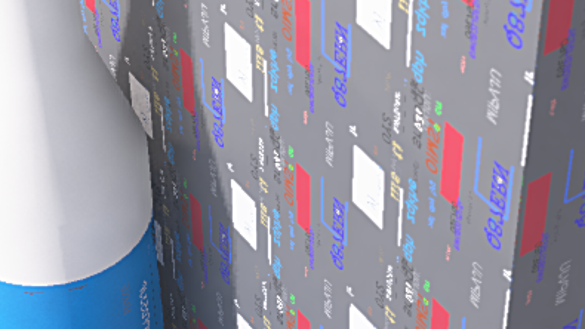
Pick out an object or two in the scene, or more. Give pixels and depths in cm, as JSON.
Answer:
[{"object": "bottle", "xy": [48, 194], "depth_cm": 46.3}]

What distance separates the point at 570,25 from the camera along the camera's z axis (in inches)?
12.88

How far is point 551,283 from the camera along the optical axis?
1.246 feet

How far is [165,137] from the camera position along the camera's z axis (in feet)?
1.65

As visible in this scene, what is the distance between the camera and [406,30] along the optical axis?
0.36 metres
